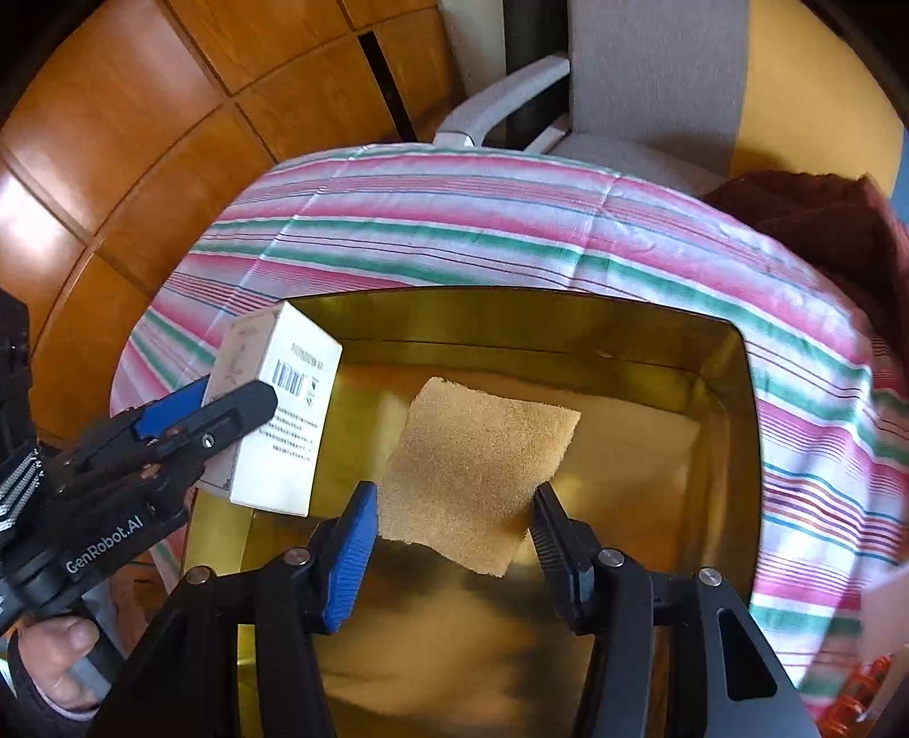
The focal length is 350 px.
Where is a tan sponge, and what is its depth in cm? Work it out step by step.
Pixel: (471, 457)
Endpoints: (440, 553), (500, 397)
Apparent size = sqrt((500 - 440)**2 + (553 - 397)**2) = 167 px
Actual size ~ 6.1 cm
Depth = focal length * actual size / apparent size = 350 * 6.1 / 167 = 12.8 cm
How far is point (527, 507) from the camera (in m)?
0.111
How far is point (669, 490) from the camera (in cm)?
15.1
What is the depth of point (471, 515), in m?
0.116
